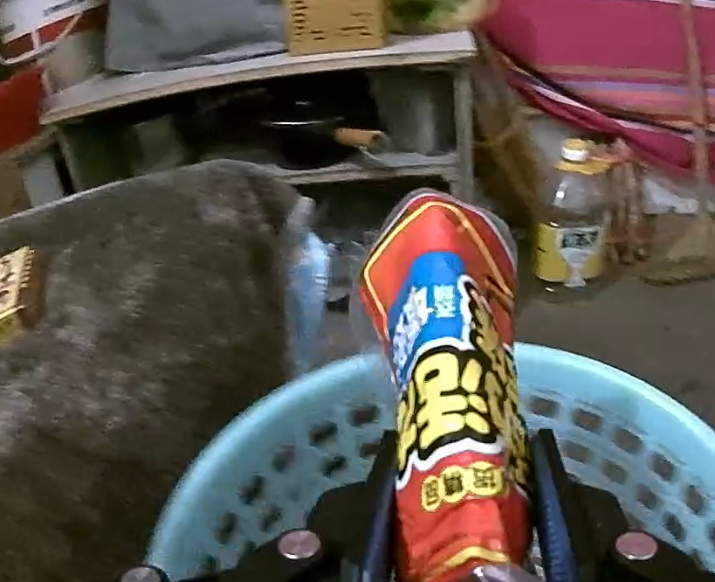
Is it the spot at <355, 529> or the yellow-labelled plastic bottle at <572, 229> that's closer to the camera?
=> the spot at <355, 529>
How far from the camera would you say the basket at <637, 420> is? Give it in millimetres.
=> about 223 millimeters
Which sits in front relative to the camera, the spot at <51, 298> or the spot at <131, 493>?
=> the spot at <131, 493>
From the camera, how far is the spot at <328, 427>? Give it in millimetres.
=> about 261 millimeters
